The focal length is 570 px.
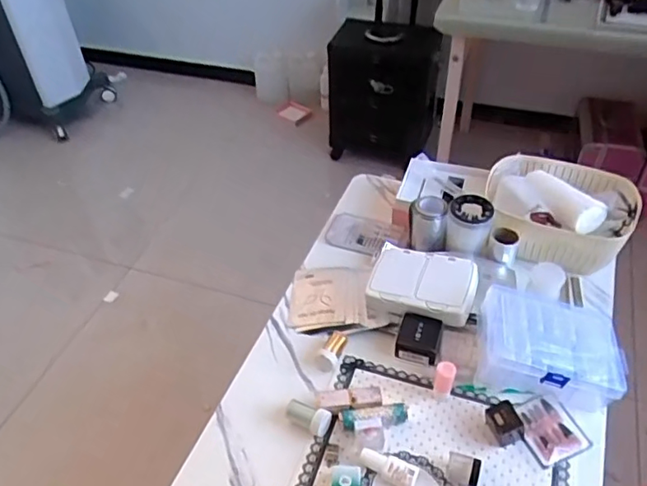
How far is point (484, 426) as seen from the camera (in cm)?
68.1

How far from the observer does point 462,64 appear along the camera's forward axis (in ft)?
6.399

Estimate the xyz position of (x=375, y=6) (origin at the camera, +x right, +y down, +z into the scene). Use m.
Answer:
(0.214, -0.970, 2.354)

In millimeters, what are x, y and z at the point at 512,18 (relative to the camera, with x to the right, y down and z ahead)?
(500, -594, 1520)

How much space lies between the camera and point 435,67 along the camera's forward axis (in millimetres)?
2036

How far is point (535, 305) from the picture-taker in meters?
0.701

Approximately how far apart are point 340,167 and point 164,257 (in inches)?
31.55

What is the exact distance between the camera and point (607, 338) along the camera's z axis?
2.352 feet

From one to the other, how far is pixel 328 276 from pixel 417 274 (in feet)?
0.461

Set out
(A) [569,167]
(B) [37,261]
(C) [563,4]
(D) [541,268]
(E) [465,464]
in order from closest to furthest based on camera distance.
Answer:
(E) [465,464]
(D) [541,268]
(A) [569,167]
(C) [563,4]
(B) [37,261]

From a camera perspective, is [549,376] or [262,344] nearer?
[549,376]

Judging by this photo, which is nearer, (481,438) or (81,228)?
(481,438)

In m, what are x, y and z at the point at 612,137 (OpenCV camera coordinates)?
(1.070, -0.392, 2.130)

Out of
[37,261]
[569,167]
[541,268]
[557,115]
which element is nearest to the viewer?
[541,268]

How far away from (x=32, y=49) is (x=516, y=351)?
2.351 meters

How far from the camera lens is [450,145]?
9.377 ft

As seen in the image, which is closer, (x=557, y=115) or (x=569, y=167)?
(x=569, y=167)

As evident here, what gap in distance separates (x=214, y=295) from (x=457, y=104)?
1320 mm

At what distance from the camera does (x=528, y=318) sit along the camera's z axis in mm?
694

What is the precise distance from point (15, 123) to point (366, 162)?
5.066 feet

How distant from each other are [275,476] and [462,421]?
0.230 metres

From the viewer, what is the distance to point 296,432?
0.684 metres

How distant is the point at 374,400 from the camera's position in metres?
0.693
